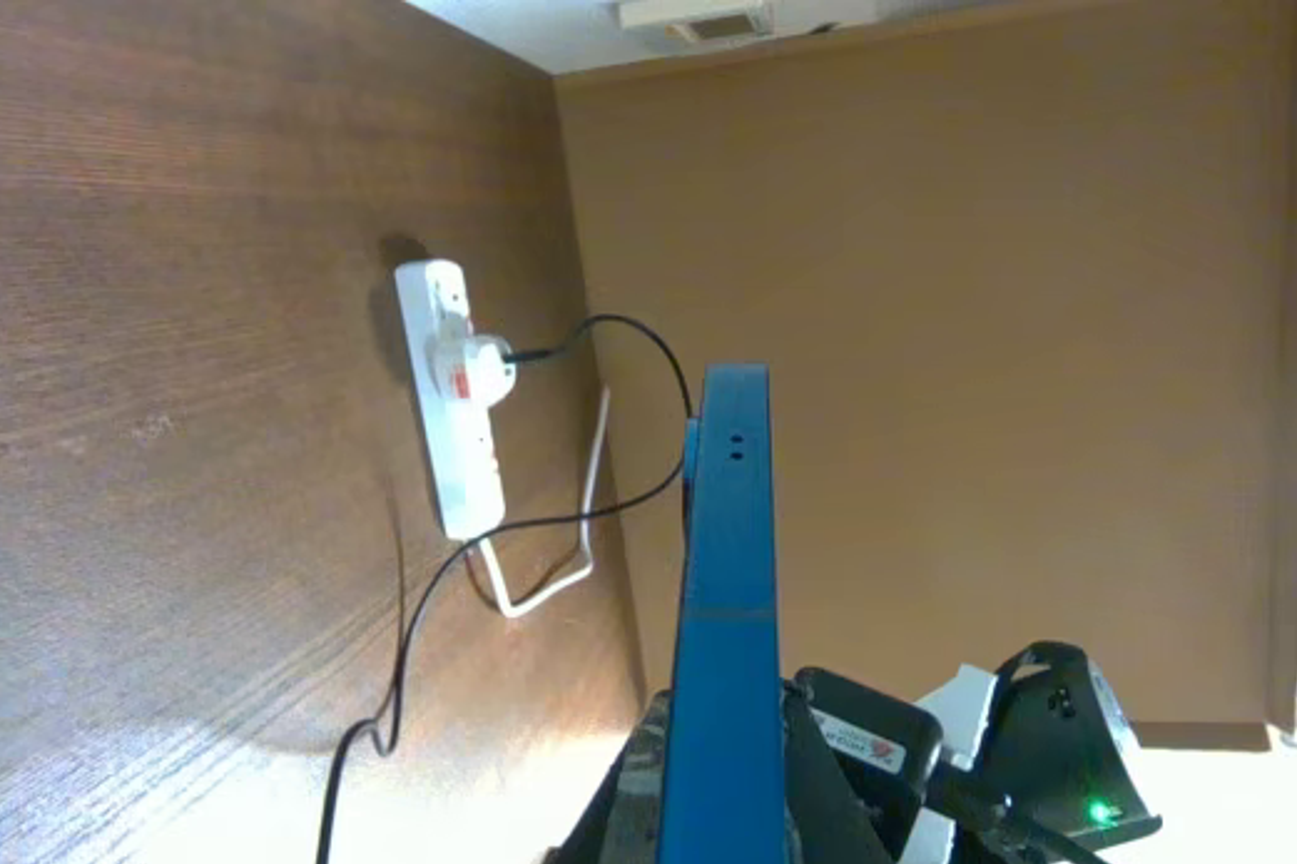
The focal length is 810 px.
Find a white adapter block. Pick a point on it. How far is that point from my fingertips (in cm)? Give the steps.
Where the fingertips would meet: pixel (737, 736), depth ~ 9.5 cm
White adapter block: pixel (464, 377), depth ~ 55.8 cm
Forward = object depth - fingertip depth = 55.8 - 9.5 = 46.3 cm
Right of the fingertips ~ -19.3 cm
Down from the fingertips ~ -8.4 cm
Total distance = sqrt(forward**2 + right**2 + down**2) = sqrt(46.3**2 + (-19.3)**2 + (-8.4)**2) = 50.9 cm
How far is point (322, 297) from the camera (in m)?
0.486
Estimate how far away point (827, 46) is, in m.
0.853
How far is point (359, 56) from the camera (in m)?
0.542
